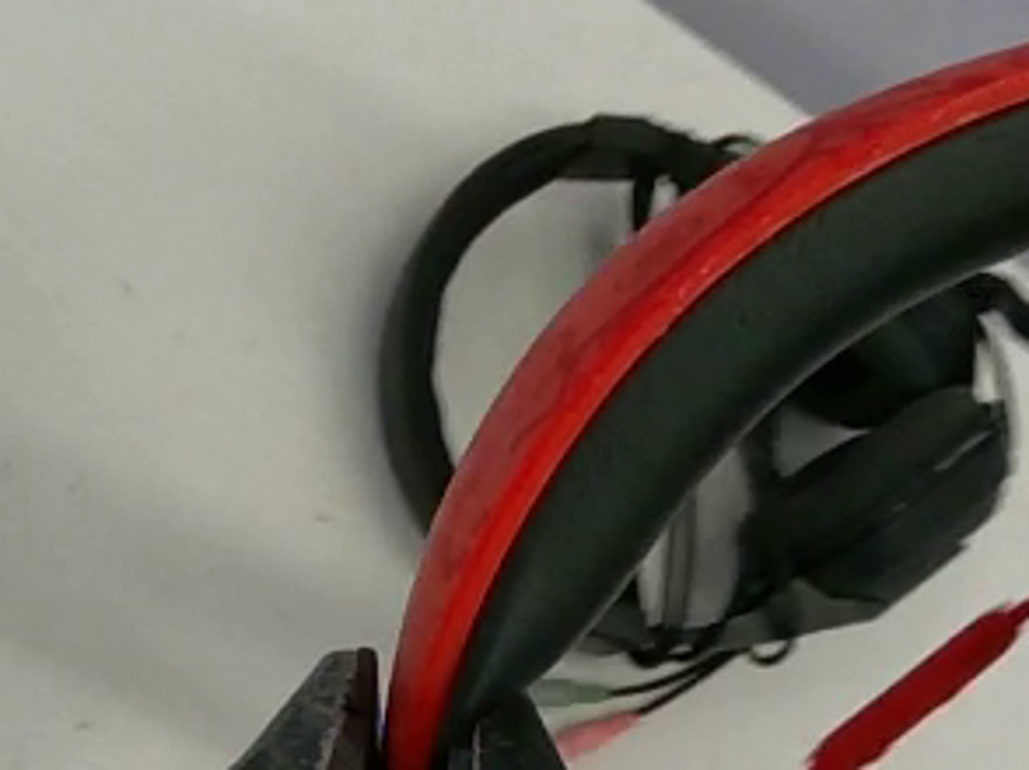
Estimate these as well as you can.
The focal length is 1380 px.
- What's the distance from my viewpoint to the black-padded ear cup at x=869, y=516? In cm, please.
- That's 38.4 cm.
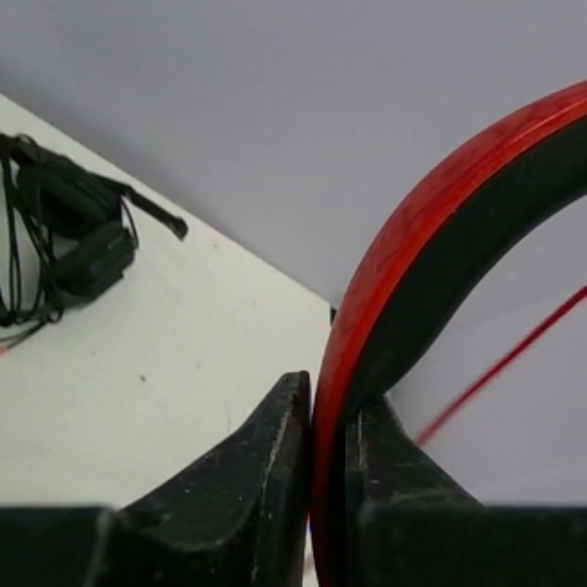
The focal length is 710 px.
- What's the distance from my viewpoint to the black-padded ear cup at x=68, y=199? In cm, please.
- That's 58.9 cm.
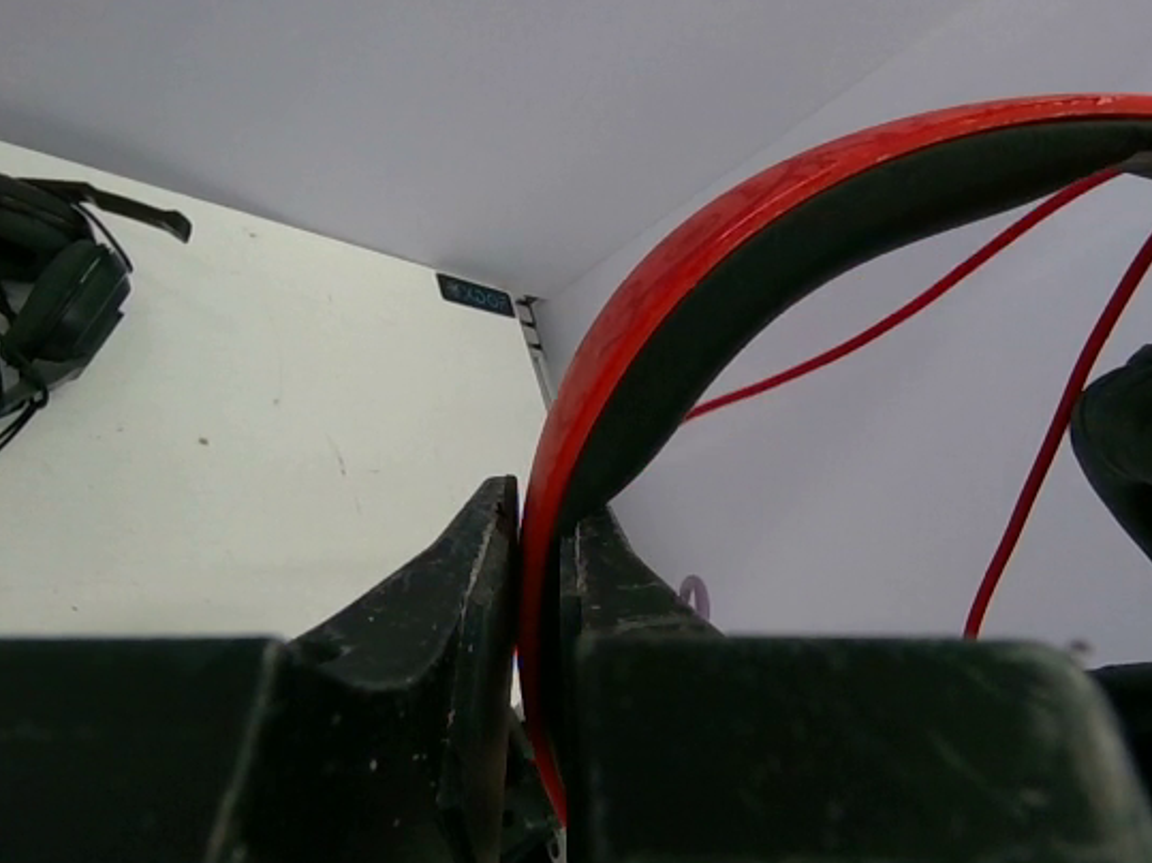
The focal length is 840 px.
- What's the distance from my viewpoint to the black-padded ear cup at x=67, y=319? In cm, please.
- That's 47.5 cm.
